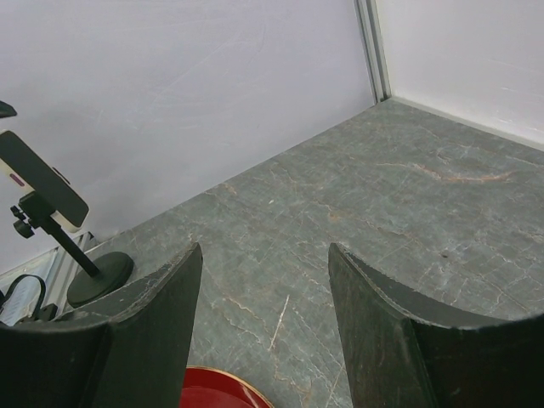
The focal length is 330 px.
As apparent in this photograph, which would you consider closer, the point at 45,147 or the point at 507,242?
the point at 507,242

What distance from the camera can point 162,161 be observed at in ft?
2.287

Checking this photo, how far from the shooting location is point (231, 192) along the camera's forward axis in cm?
62.7

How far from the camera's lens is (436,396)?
61 mm

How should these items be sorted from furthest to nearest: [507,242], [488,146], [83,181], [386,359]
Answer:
[83,181], [488,146], [507,242], [386,359]

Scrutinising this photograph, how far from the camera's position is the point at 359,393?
10.3cm

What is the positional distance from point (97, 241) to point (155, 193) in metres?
0.167

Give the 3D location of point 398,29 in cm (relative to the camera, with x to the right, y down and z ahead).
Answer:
(23.9, -32.9, 61.7)

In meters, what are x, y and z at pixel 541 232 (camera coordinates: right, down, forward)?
(0.271, 0.028, 0.329)

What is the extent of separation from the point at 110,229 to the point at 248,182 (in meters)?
0.343

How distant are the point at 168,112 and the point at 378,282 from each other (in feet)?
2.094

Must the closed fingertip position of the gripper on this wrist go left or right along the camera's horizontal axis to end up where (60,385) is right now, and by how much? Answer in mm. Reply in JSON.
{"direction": "left", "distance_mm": 32}

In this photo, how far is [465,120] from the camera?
21.47 inches

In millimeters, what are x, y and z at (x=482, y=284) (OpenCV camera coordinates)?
(200, 75, 310)

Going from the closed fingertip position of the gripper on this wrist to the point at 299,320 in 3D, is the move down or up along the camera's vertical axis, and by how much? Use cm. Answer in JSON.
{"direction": "down", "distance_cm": 10.3}

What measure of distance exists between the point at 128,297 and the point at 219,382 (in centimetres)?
26.4

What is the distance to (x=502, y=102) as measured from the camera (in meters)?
0.477

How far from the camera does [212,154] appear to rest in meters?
0.720

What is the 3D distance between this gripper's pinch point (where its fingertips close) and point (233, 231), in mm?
381

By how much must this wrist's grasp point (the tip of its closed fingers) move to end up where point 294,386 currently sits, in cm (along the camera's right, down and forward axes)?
(2.4, 14.5, 15.2)

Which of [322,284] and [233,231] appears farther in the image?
[233,231]

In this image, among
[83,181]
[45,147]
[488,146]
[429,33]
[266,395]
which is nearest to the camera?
[266,395]

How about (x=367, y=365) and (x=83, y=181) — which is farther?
(x=83, y=181)

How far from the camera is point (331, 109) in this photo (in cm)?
75.2

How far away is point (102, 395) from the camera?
0.064 metres

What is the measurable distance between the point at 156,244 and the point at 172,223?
55mm

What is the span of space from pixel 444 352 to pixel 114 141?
0.701 m
